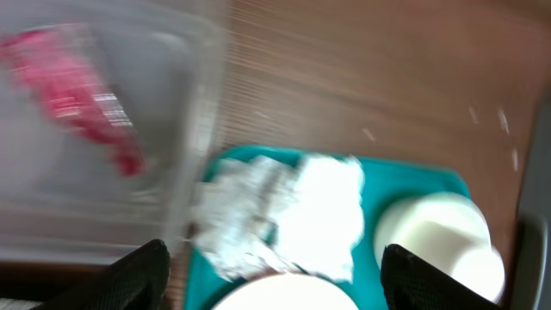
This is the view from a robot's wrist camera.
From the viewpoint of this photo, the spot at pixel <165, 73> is 10.0 inches away.
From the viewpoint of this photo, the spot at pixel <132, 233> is 10.1 inches away.
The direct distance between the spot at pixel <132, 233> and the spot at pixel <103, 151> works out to 3.1 inches.
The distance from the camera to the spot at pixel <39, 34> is 8.6 inches.
